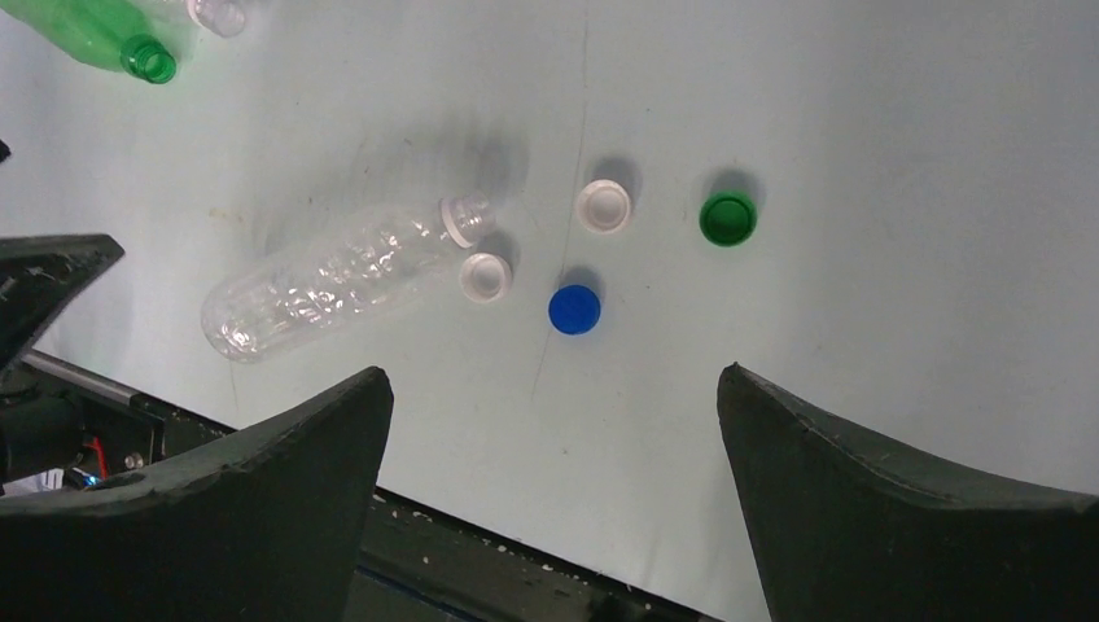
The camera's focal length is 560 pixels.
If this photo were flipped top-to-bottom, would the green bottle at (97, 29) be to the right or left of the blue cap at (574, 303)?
left
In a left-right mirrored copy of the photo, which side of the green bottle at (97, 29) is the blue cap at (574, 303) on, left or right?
left
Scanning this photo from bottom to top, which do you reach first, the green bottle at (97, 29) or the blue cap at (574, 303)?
the blue cap
